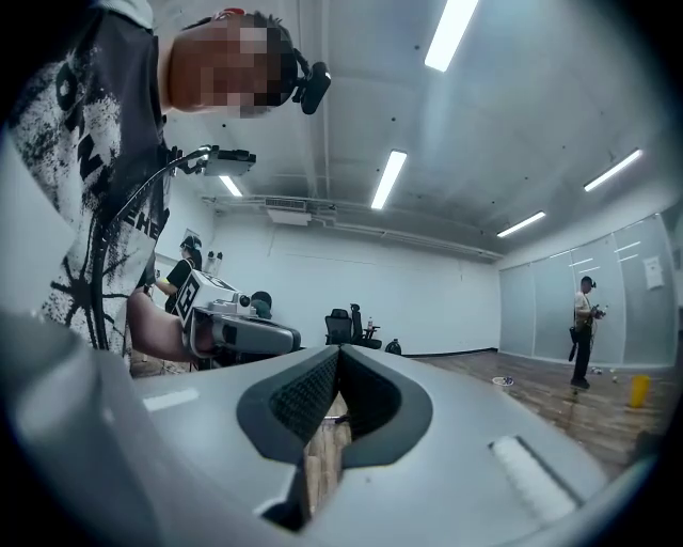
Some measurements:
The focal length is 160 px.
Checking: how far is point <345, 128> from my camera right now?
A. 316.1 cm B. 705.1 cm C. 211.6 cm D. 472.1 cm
C.
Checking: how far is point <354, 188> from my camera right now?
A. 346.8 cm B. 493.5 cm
A.
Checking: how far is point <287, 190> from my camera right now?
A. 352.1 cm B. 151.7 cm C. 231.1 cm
A.
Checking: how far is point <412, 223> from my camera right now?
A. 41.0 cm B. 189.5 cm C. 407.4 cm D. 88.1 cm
C.
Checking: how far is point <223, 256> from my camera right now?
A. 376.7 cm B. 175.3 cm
A.
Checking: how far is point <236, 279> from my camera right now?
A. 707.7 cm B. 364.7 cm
B.
